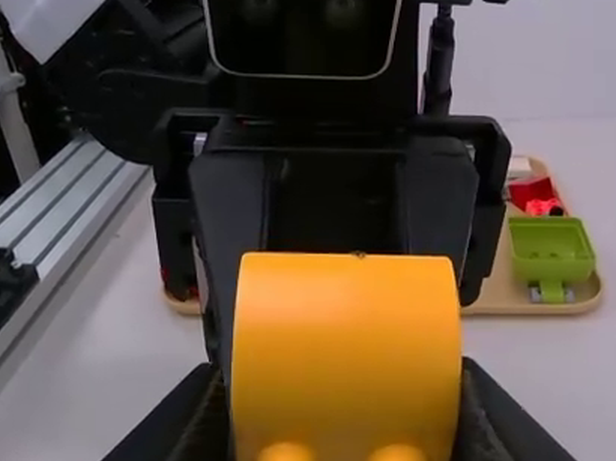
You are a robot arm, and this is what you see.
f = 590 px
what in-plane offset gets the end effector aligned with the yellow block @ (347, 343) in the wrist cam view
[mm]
Right by 2 millimetres, up by 16 millimetres.
